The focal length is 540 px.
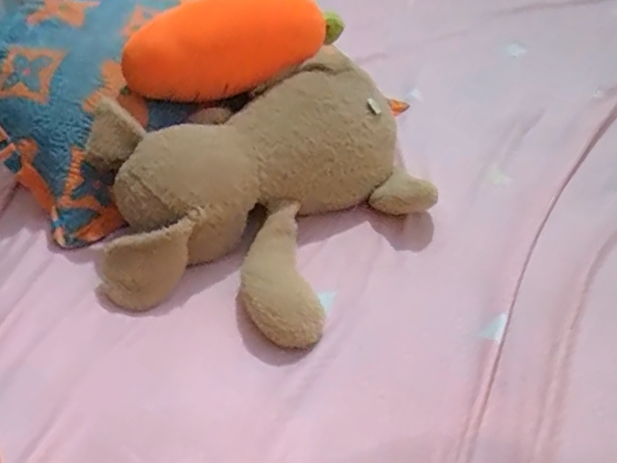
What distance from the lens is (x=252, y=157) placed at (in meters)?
0.72

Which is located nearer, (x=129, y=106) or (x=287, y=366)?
(x=287, y=366)

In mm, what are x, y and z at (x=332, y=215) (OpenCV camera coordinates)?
(35, -23, 804)

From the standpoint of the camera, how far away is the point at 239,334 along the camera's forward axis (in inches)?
25.52

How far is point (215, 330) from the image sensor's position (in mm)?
661

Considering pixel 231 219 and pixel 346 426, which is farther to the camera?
pixel 231 219

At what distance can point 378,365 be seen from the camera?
2.065 ft

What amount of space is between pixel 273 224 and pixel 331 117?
173mm

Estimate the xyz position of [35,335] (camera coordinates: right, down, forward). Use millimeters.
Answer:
(-341, 130, 676)

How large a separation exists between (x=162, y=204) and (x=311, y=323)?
0.772ft

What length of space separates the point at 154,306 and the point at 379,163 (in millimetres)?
384

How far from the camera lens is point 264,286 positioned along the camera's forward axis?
64.7cm

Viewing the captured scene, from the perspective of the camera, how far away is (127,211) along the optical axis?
70.3cm

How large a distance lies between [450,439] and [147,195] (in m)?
0.44

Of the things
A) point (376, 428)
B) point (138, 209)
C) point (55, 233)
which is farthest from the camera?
point (55, 233)

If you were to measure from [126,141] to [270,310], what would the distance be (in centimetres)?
31.4

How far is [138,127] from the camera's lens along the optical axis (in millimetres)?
721

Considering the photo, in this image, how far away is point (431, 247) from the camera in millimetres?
766

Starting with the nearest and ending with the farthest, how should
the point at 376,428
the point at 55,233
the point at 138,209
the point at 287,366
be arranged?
the point at 376,428, the point at 287,366, the point at 138,209, the point at 55,233

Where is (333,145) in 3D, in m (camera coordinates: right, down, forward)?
(0.035, -0.123, 0.771)

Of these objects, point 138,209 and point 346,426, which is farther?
point 138,209

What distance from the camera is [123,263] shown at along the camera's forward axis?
673mm

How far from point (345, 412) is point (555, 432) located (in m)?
0.20
